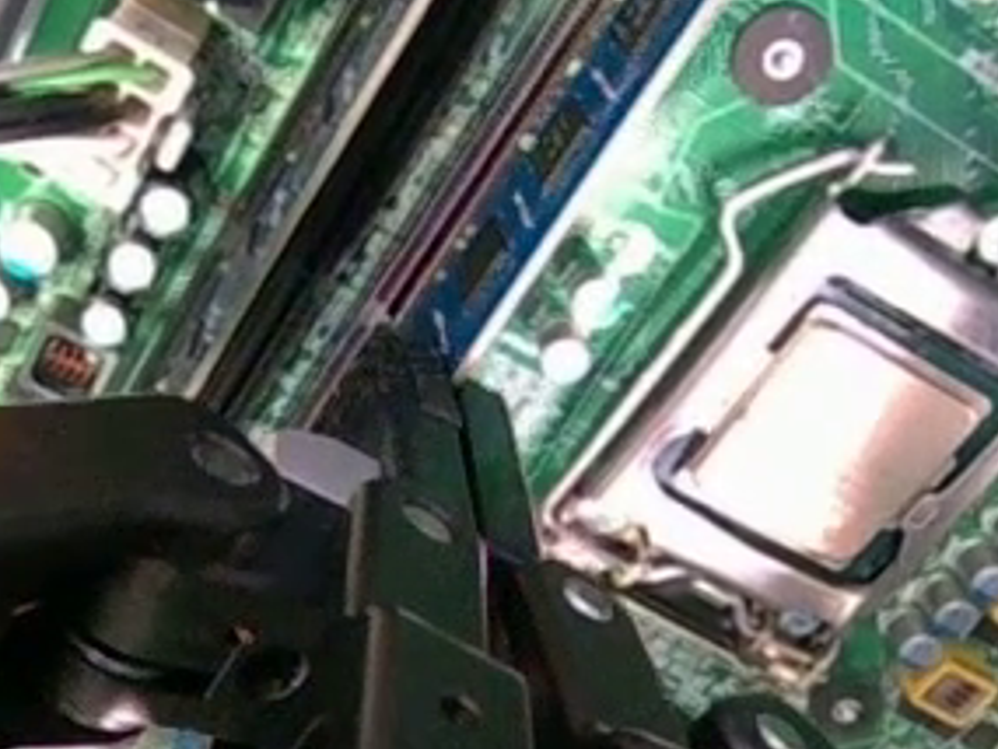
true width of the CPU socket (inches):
2.5
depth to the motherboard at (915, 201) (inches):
6.8
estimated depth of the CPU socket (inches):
7.5
